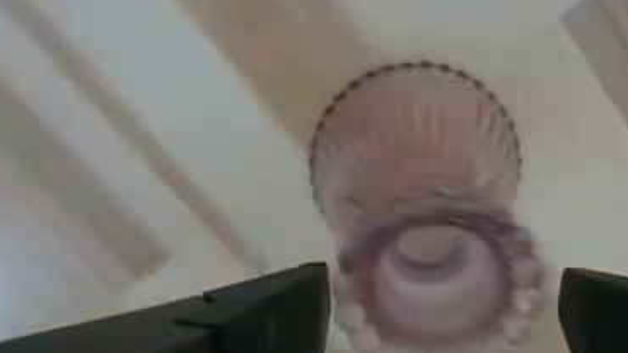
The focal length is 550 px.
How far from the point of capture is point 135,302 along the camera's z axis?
211mm

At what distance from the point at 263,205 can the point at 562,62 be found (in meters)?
0.109

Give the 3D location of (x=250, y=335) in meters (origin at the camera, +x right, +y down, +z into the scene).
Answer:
(-0.008, 0.020, 0.070)

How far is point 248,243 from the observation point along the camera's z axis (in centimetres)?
19.8

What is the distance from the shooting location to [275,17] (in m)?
0.176

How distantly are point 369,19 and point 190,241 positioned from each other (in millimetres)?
97

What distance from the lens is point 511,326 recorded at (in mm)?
86

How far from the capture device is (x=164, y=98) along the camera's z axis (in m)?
0.188

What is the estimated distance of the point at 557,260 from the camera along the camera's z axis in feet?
0.604

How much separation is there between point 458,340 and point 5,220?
0.177 meters

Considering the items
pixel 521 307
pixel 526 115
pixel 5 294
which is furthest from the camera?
pixel 5 294

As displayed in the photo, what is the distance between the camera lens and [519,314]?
8.6 cm

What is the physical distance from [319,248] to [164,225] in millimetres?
54

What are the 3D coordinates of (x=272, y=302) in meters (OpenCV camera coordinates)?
(-0.005, 0.017, 0.077)

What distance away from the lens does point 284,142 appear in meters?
0.187

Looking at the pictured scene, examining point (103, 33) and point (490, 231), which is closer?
point (490, 231)

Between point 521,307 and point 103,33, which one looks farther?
point 103,33

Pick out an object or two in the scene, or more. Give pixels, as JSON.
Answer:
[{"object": "pink holder", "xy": [424, 219]}]
